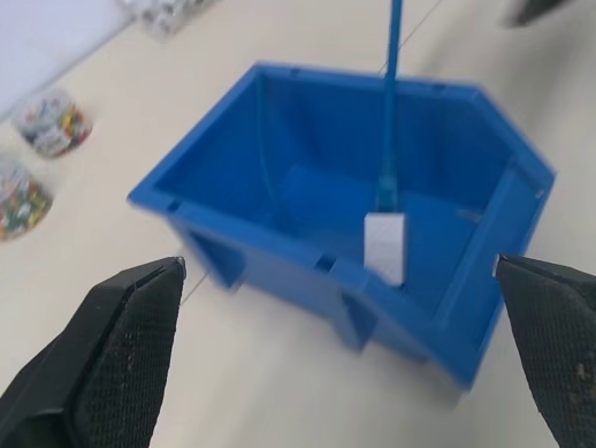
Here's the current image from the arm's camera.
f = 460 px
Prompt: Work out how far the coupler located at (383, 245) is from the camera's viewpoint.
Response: The camera is separated from the coupler located at (383, 245) by 24.9 centimeters.

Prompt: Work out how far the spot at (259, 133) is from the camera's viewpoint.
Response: The camera is separated from the spot at (259, 133) by 30.4 centimeters.

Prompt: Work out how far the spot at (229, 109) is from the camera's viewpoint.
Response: The camera is separated from the spot at (229, 109) by 28.1 centimeters.

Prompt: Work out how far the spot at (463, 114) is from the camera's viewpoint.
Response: The camera is separated from the spot at (463, 114) by 23.4 centimeters.

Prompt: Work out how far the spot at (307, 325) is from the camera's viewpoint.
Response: The camera is separated from the spot at (307, 325) by 26.4 centimeters.

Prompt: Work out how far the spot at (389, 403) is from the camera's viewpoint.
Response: The camera is separated from the spot at (389, 403) by 21.9 centimeters.

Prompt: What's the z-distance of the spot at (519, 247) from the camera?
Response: The z-distance from the camera to the spot at (519, 247) is 22.6 centimeters.

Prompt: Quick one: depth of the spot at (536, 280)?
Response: The spot at (536, 280) sits 8.4 centimeters from the camera.

